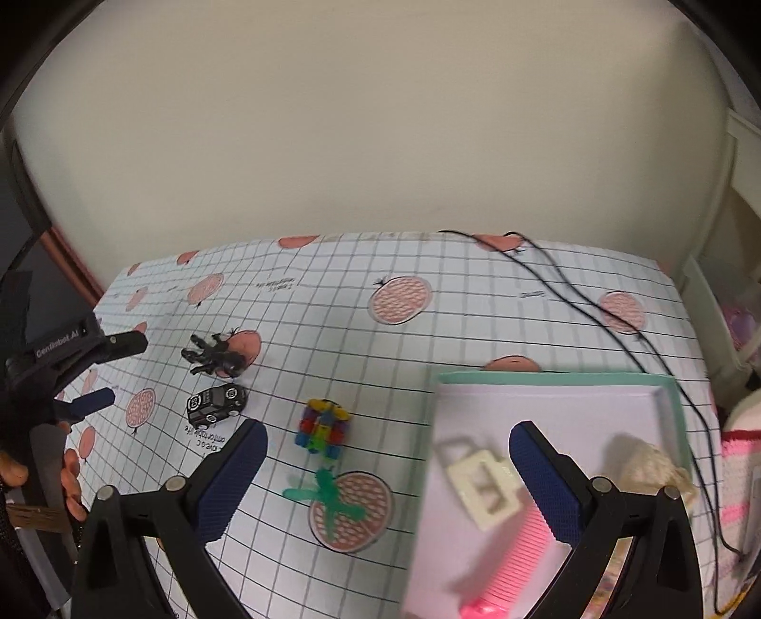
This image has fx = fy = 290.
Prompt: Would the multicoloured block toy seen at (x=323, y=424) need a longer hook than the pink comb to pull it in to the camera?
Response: Yes.

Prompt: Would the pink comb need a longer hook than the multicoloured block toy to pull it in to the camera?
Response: No.

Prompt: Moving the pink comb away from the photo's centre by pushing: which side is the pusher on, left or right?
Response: Left.

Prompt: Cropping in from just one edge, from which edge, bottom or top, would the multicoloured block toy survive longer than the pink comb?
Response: Bottom.

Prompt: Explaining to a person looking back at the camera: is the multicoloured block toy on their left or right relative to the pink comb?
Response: Right.

